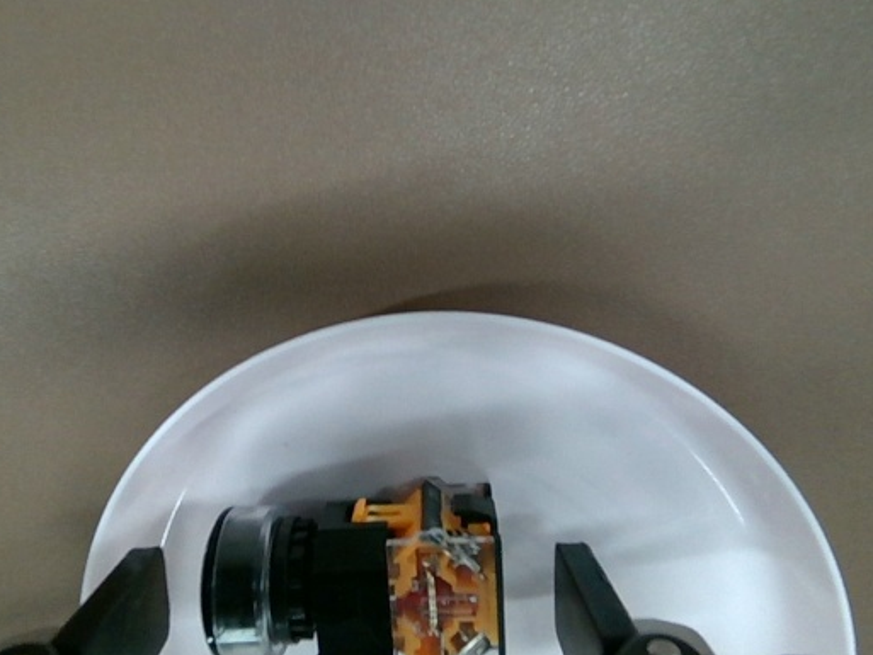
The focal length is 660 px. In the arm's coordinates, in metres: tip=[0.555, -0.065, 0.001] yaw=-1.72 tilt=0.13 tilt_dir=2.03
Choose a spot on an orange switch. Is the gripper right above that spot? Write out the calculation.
Orange switch: pixel (358, 587)
Where the gripper would land: (360, 556)
Gap right in the picture: about 0.002 m
Gap up in the picture: about 0.002 m
Picture right, in the arm's axes = (cos(yaw), sin(yaw)) = (cos(-1.72), sin(-1.72)) = (-0.149, -0.989)
Picture up, in the arm's axes = (-sin(yaw), cos(yaw)) = (0.989, -0.149)
Move = gap right * picture right + gap up * picture up = 0.002 * (-0.149, -0.989) + 0.002 * (0.989, -0.149) = (0.002, -0.002) m
Goal = tip + move = (0.555, -0.065) + (0.002, -0.002) = (0.557, -0.067) m
Length of the move = sqrt(0.002^2 + (-0.002)^2) = 0.003 m
Lined up (within 0.02 m)? 0.003 < 0.02, so yes
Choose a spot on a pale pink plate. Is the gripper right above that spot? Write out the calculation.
Pale pink plate: pixel (536, 402)
Where the gripper would land: (360, 556)
Gap right in the picture: about 0.043 m
Gap up in the picture: about 0.039 m
Picture right, in the arm's axes = (cos(yaw), sin(yaw)) = (cos(-1.72), sin(-1.72)) = (-0.149, -0.989)
Picture up, in the arm's axes = (-sin(yaw), cos(yaw)) = (0.989, -0.149)
Move = gap right * picture right + gap up * picture up = 0.043 * (-0.149, -0.989) + 0.039 * (0.989, -0.149) = (0.032, -0.048) m
Goal = tip + move = (0.555, -0.065) + (0.032, -0.048) = (0.587, -0.113) m
Length of the move = sqrt(0.032^2 + (-0.048)^2) = 0.058 m
Lined up (within 0.02 m)? 0.058 >= 0.02, so no
